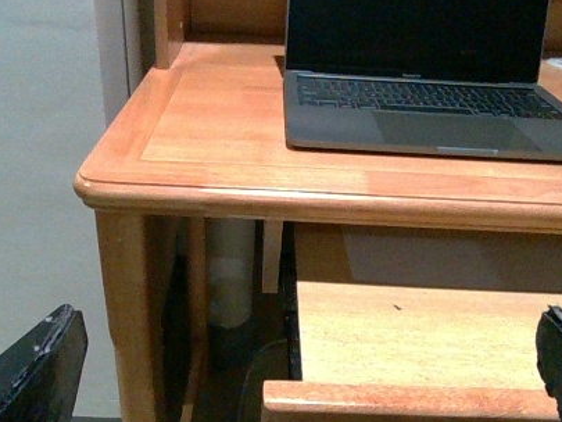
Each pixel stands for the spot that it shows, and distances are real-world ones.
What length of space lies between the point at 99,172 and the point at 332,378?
224 millimetres

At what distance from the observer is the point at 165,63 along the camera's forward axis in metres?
0.635

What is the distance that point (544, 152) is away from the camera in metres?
0.482

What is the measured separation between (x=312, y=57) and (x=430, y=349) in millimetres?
395

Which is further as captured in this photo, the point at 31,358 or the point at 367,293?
the point at 367,293

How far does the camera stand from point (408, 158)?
46.4 cm

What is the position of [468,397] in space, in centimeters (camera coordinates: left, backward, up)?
(-10.3, -30.7, -10.3)

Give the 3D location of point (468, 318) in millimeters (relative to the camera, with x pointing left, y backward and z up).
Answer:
(-132, -393, -76)

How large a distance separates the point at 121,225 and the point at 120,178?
4.2cm

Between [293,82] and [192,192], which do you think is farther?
[293,82]

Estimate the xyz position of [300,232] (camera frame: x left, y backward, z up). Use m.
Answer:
(-0.016, -0.473, -0.018)

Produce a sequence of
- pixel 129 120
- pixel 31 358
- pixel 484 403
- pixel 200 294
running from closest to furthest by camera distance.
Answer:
pixel 31 358 < pixel 484 403 < pixel 129 120 < pixel 200 294

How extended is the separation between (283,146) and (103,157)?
0.150m

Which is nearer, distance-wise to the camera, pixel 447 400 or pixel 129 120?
pixel 447 400

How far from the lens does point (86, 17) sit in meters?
0.628

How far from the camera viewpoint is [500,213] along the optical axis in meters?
0.399

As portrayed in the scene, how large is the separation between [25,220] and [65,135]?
146 mm

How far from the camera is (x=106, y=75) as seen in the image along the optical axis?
0.661 meters

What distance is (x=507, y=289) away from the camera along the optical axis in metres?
0.424

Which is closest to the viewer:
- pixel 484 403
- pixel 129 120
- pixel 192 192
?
pixel 484 403

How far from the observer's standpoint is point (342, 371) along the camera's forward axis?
13.40 inches

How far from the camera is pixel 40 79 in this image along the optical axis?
0.658 metres

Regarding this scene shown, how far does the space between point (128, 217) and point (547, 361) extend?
360mm
